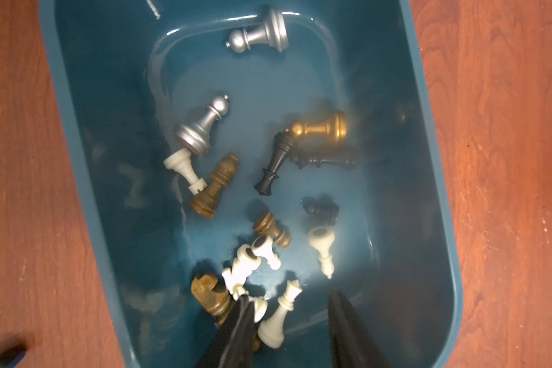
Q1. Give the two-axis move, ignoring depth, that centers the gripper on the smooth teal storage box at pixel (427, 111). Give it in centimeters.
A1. right by 6.9cm and up by 6.1cm

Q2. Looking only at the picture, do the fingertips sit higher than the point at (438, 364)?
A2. yes

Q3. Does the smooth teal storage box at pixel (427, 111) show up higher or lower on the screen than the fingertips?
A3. higher

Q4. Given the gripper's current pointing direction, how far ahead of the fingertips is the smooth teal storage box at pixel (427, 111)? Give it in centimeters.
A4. 5.5cm

